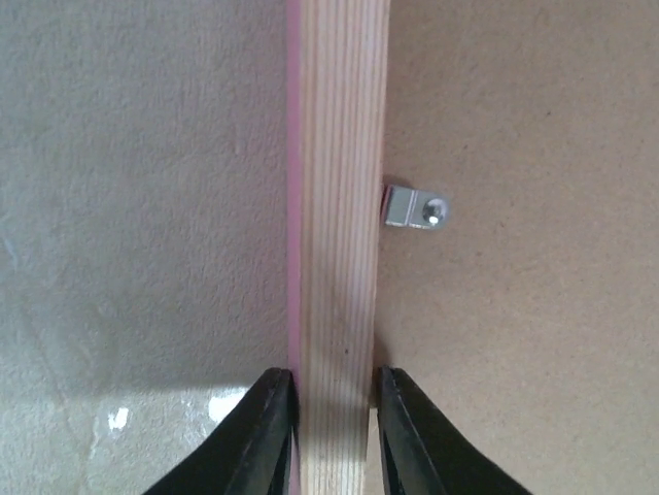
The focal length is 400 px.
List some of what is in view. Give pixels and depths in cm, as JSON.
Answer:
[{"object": "small metal clip", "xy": [415, 206], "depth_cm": 9.2}, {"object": "pale wooden rail", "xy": [338, 186], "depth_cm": 7.3}]

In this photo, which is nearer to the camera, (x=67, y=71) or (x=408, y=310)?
(x=67, y=71)

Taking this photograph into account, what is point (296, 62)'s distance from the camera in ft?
0.227

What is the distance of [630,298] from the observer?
115 mm

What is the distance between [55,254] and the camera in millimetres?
83

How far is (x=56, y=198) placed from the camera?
8.0 centimetres

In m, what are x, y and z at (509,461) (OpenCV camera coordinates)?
(0.055, 0.066, 0.124)

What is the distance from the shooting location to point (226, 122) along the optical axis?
0.273ft

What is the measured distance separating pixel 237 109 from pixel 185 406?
0.233ft

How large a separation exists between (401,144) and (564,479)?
0.402 ft

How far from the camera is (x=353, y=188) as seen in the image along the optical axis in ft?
0.243

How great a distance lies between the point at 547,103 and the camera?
0.315 ft

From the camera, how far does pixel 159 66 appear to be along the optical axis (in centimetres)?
7.8

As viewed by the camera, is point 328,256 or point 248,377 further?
point 248,377

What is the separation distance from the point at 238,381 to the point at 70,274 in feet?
0.147

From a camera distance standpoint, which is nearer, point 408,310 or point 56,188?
point 56,188

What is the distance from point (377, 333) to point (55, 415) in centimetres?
7.8

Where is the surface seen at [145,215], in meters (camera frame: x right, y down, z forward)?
(-0.039, -0.007, 0.085)
